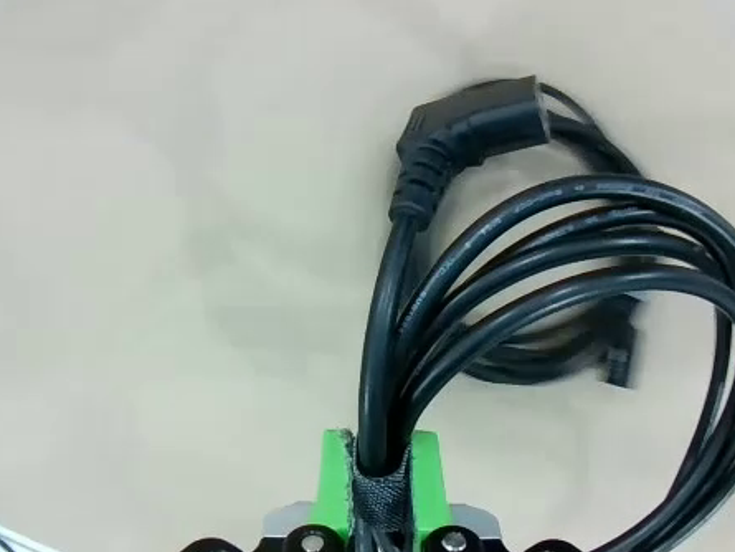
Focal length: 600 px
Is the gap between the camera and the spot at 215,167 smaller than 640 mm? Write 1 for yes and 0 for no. 1
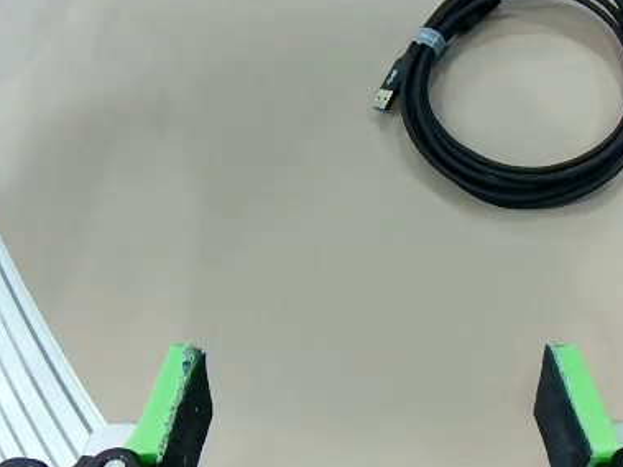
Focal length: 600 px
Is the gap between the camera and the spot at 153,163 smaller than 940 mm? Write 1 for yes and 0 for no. 1
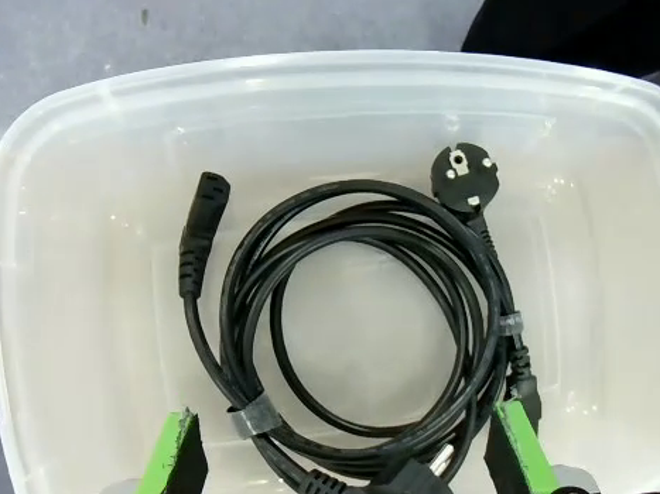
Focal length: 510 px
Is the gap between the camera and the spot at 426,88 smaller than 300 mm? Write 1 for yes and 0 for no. 1
